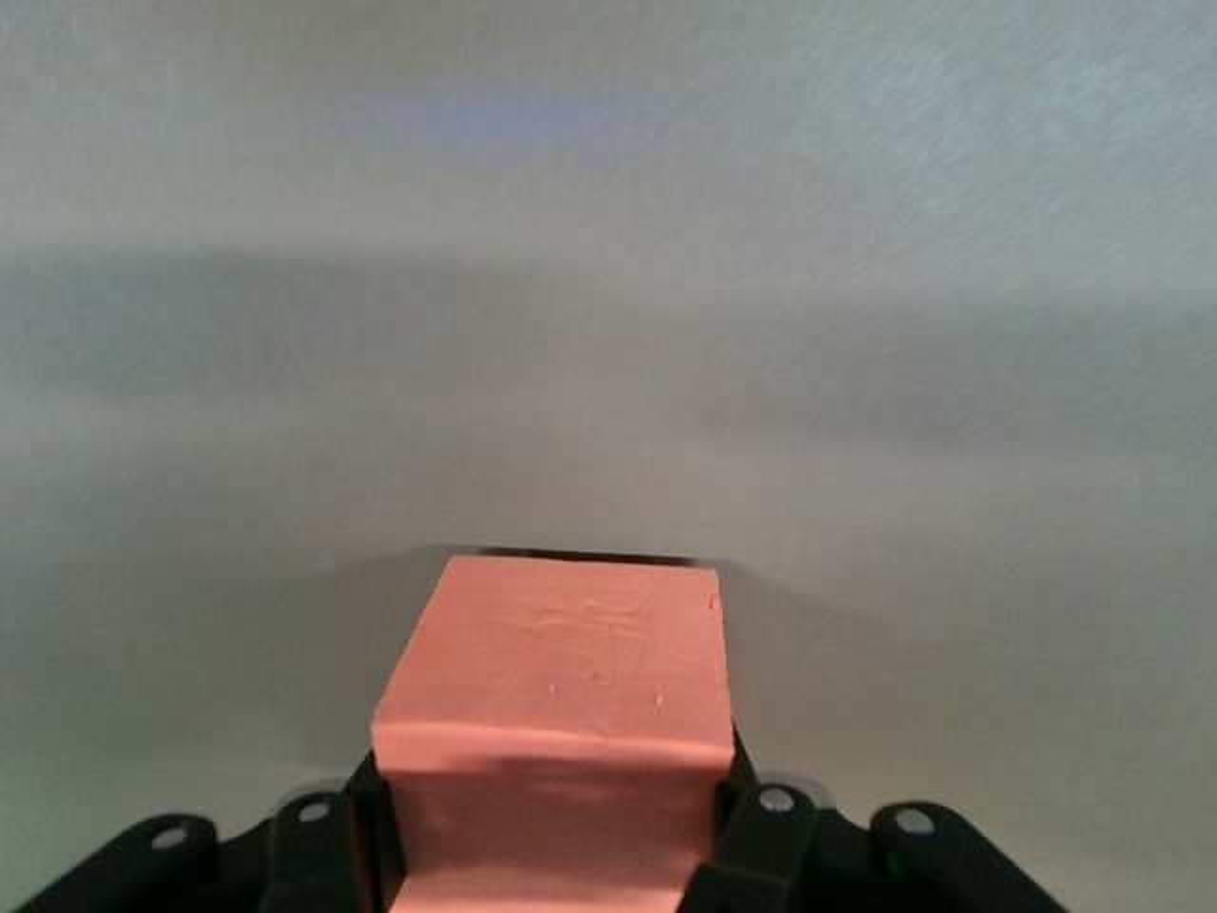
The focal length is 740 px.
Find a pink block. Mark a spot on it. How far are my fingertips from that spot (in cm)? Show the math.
Where the fingertips would meet: at (564, 727), depth ≈ 16.4 cm
Pink block: at (552, 727), depth ≈ 11.8 cm
Ahead = object depth − fingertip depth = 11.8 − 16.4 = -4.6 cm
Right of the fingertips ≈ 0.1 cm
Down from the fingertips ≈ -1.7 cm
Distance = √(ahead² + right² + down²) = √((-4.6)² + 0.1² + (-1.7)²) = 4.9 cm
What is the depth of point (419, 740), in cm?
11.8
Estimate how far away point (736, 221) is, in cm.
15.4
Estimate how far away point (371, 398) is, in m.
0.171
